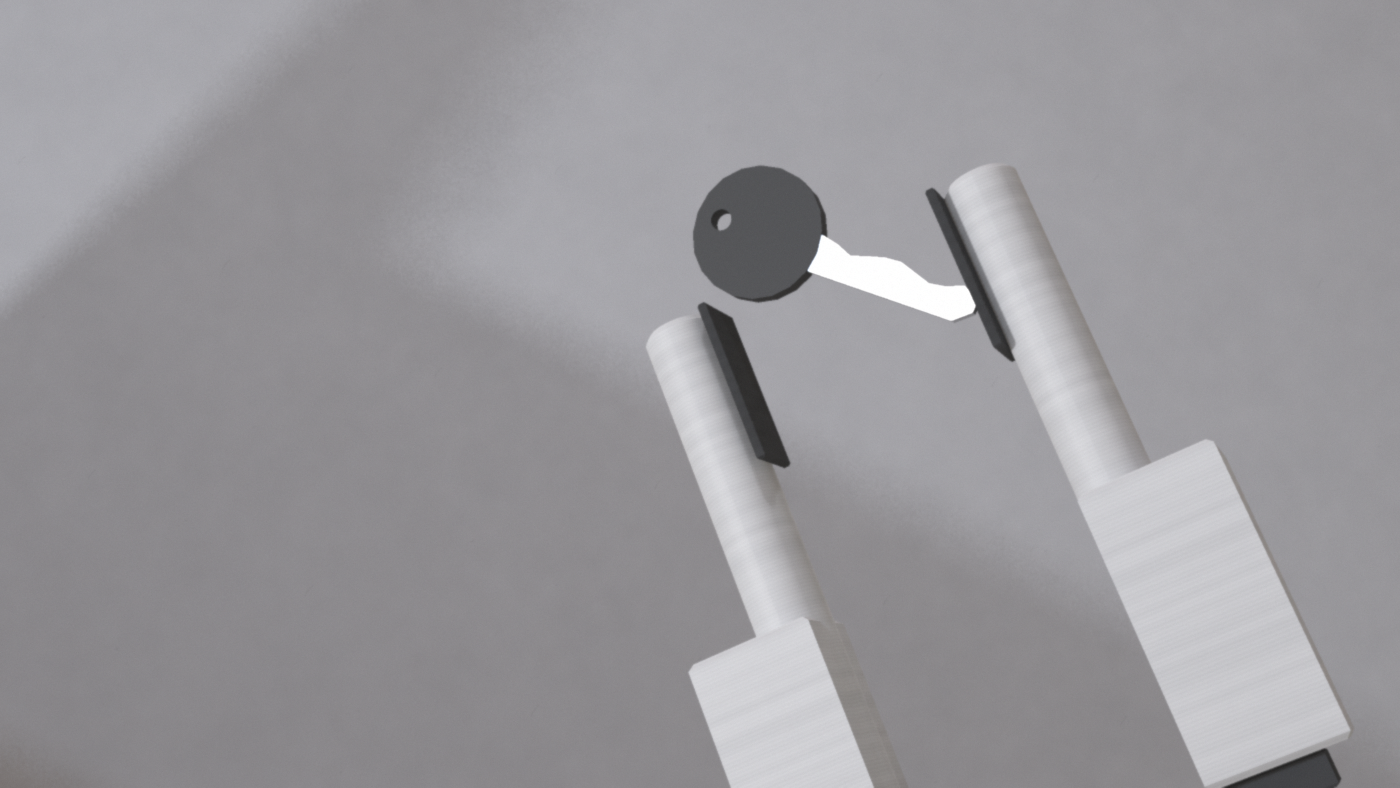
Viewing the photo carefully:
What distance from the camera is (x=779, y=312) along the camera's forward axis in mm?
1388

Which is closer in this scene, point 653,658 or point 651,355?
point 651,355

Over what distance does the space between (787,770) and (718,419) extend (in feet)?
0.205

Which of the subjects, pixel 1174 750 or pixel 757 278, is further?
pixel 1174 750

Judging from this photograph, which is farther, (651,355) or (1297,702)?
(651,355)

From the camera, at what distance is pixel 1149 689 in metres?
1.304

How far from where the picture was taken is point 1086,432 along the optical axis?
299mm

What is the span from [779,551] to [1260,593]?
0.081m

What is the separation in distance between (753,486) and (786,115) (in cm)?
114.3

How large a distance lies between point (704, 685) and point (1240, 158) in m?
1.215

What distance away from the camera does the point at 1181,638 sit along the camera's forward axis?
0.285 meters

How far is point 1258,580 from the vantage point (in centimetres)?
28.3

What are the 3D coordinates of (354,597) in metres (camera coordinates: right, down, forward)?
(-0.252, 0.148, 1.323)

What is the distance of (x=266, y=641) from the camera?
1.313 metres

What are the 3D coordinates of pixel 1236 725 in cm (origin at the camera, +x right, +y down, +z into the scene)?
(8.3, 5.1, 28.0)

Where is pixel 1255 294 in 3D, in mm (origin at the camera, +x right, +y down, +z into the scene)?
(426, -76, 1393)

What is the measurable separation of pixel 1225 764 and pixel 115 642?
3.791 feet

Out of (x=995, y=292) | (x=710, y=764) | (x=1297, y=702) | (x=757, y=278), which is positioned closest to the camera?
(x=1297, y=702)

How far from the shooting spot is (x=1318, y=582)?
1.328 metres

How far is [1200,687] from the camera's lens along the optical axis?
283 mm

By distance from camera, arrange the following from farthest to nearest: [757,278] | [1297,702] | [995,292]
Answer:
[757,278], [995,292], [1297,702]

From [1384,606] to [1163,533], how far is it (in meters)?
1.125

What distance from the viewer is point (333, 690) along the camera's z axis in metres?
1.303
